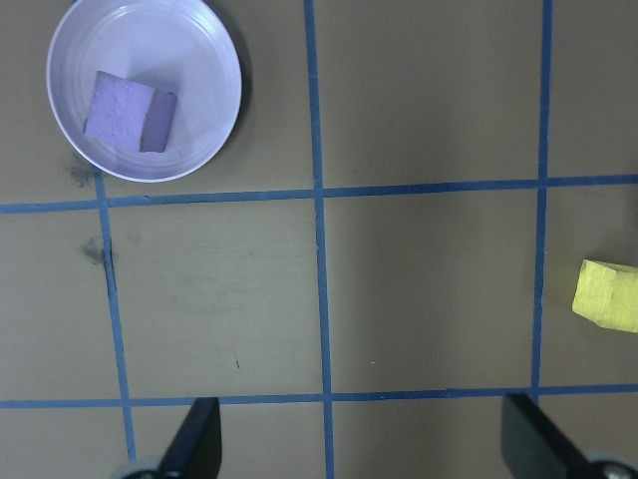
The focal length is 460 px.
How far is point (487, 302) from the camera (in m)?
0.516
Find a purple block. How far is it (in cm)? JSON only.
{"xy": [132, 114], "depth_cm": 43.2}
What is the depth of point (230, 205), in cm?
50.7
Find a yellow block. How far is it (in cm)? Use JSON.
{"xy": [605, 298], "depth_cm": 45.6}
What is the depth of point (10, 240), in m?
0.520
